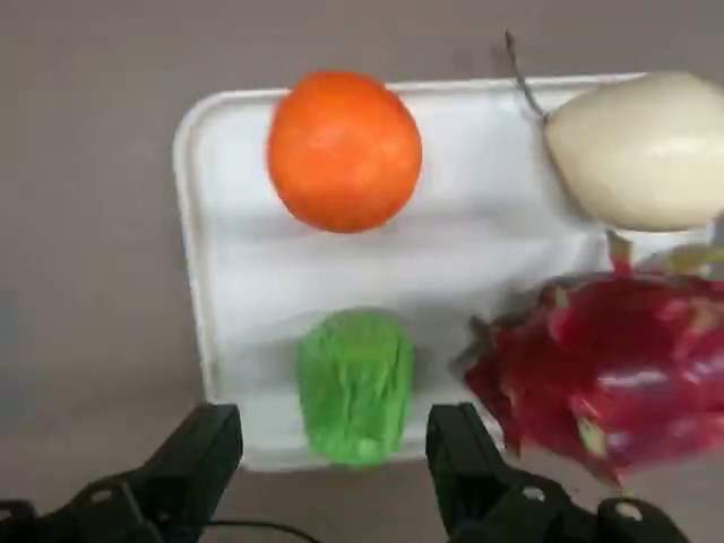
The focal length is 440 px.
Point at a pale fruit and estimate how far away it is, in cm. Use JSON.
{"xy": [651, 148], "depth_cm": 19.8}
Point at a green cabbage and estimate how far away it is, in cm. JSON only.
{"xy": [356, 386], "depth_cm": 20.6}
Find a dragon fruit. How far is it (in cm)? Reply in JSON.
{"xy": [611, 375], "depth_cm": 19.3}
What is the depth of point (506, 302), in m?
0.270
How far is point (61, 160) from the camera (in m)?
0.238
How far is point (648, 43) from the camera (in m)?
0.250
